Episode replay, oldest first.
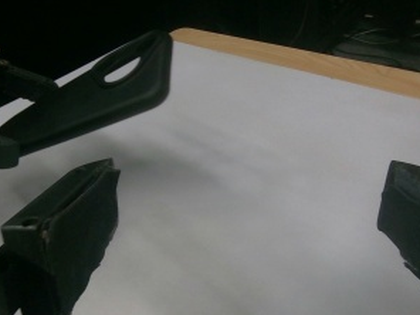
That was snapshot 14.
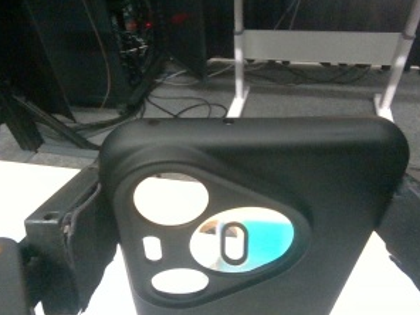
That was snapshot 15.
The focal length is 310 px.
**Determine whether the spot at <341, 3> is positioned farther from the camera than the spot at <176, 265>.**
yes

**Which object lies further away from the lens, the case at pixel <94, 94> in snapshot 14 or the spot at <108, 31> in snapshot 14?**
the spot at <108, 31> in snapshot 14

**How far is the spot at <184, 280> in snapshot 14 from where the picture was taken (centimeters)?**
approximately 23.0 centimetres

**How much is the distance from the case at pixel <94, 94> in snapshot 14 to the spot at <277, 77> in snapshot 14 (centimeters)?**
approximately 28.1 centimetres

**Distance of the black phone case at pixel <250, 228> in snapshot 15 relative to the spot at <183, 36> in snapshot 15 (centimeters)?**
approximately 174.9 centimetres

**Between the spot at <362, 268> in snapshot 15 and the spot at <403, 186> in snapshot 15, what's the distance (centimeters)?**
approximately 29.5 centimetres

